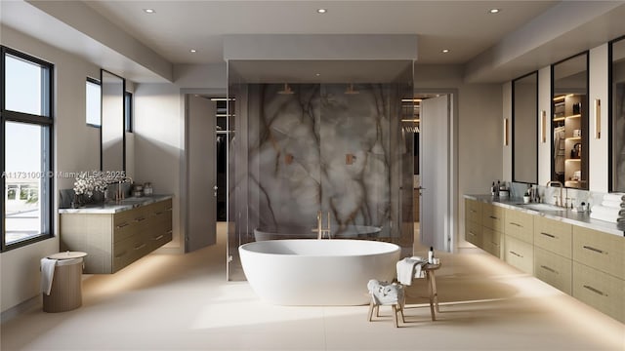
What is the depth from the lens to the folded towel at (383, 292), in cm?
401.6
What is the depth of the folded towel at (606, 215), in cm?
410.2
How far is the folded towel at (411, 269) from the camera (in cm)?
427.0
